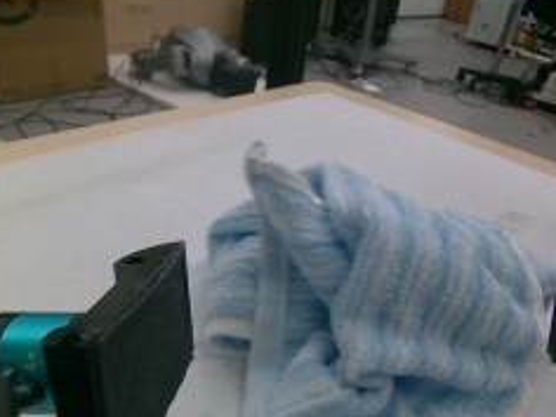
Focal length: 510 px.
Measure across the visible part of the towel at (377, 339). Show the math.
Physical size: about 15.9 cm
Edges: (203, 289), (529, 383)
Size in the image = sqrt((529 - 203)^2 + (383 - 289)^2) = 339 px
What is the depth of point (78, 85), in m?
2.250
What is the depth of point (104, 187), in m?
0.355
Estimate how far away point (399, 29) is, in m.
4.177
